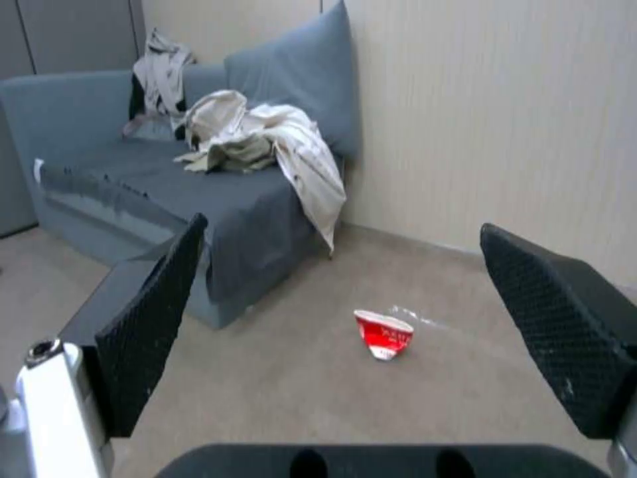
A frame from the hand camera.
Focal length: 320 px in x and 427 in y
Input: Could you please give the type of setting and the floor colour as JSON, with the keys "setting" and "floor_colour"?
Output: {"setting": "indoor room", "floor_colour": "beige"}
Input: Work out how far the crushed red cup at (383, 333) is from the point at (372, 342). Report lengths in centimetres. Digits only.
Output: 3.7
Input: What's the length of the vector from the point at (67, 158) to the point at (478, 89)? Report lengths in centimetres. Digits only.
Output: 168.1
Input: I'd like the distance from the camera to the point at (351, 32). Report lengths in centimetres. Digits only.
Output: 127.3
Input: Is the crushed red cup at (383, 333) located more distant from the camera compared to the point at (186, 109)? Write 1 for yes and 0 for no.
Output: 0
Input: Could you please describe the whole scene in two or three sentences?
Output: A blue-grey sofa stands against a pale wall, with a cushion and some rumpled light-coloured clothes on it. A crushed red and white cup lies on the beige floor nearby. Two dark gripper fingers reach into view from the left and right sides.
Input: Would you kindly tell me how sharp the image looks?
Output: Slightly soft and blurry
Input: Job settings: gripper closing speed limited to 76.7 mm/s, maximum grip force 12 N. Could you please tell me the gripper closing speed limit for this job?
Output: 76.7 mm/s
